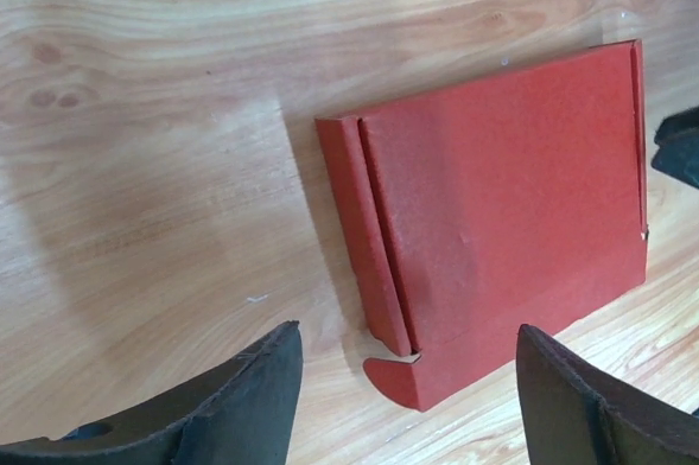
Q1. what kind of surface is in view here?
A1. light wood-grain surface

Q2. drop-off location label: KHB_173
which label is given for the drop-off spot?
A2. KHB_173

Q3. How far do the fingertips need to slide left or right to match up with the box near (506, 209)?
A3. Looks like 3.4 cm right.

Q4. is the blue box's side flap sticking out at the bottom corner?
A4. The box is red, not blue, and it does have a flap sticking out at the bottom corner.

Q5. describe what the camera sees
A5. A flat red box with a flap sticking out at one corner lies on a wood-grain surface, with dark gripper fingers at the bottom edge and another dark object at the right.

